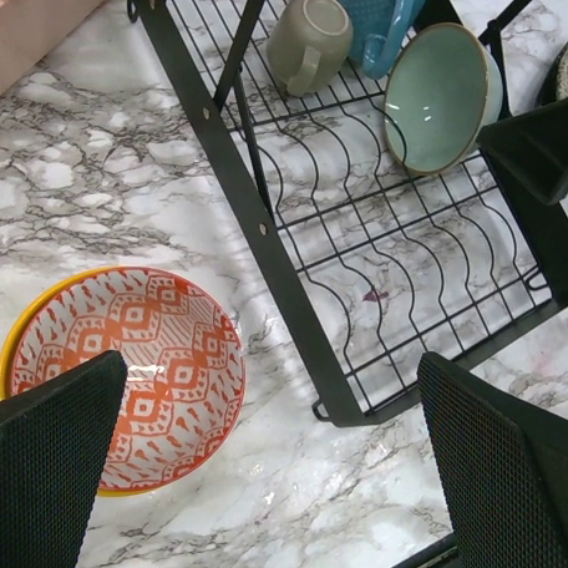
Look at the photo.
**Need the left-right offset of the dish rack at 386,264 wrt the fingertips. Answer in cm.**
right by 9.2 centimetres

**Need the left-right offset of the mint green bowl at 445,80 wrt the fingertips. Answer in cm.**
right by 13.5 centimetres

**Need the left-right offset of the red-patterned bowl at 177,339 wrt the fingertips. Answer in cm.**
left by 6.5 centimetres

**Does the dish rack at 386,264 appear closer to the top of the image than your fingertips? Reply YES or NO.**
YES

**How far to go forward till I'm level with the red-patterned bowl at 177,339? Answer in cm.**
9.6 centimetres

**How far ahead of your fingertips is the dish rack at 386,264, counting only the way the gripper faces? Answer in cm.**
22.9 centimetres

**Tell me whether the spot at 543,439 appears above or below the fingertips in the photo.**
below

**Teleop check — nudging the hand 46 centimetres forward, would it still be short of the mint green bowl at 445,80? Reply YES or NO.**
NO

